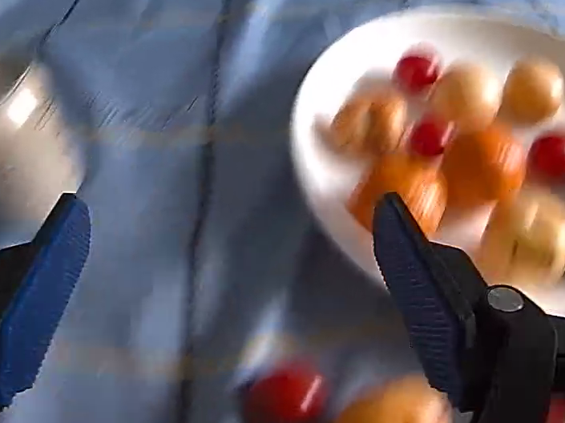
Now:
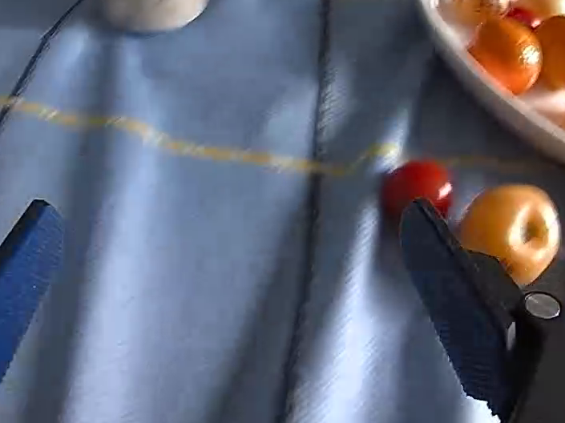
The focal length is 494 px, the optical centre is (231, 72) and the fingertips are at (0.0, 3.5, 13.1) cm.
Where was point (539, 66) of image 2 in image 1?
[443, 206]
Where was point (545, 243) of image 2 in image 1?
out of view
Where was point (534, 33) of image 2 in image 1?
[439, 161]
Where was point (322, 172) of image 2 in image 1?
[191, 377]
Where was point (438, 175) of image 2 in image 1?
[305, 385]
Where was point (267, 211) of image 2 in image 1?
out of view
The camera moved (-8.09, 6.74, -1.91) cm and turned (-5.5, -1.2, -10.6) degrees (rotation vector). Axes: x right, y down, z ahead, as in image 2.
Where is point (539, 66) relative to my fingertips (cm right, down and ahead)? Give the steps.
Match in image 1: (443, 206)
Lens distortion: too large to triangulate
Depth by eye ≈ 24.2 cm
Right of the camera ≈ 17.5 cm
Down from the camera ≈ -0.4 cm
From the fingertips = (right, down, depth) - fingertips = (17.5, -0.4, 24.2) - (0.0, 3.5, 13.1) = (17.5, -3.9, 11.1) cm
Between the fingers? no
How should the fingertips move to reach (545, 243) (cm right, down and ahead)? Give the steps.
Match in image 1: out of view, so can't triangulate
Depth by eye ≈ 16.3 cm
Right of the camera ≈ 12.8 cm
Down from the camera ≈ 7.0 cm
From the fingertips = (right, down, depth) - fingertips = (12.8, 7.0, 16.3) - (0.0, 3.5, 13.1) = (12.8, 3.5, 3.2) cm
Between the fingers? no
